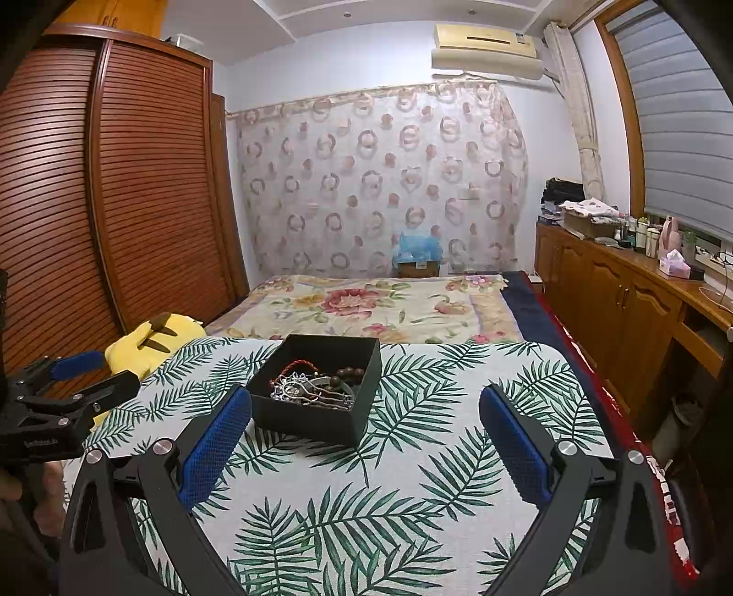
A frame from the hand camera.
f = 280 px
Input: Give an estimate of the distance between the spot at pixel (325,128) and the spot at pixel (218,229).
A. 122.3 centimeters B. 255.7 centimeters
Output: A
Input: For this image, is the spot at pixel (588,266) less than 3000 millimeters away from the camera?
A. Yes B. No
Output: A
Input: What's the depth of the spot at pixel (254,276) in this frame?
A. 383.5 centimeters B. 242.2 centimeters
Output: B
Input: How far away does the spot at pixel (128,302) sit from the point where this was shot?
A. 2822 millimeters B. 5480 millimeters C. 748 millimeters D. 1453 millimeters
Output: C
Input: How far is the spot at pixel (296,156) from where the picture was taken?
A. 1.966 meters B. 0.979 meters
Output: A
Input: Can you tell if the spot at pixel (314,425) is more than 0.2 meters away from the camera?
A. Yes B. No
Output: A
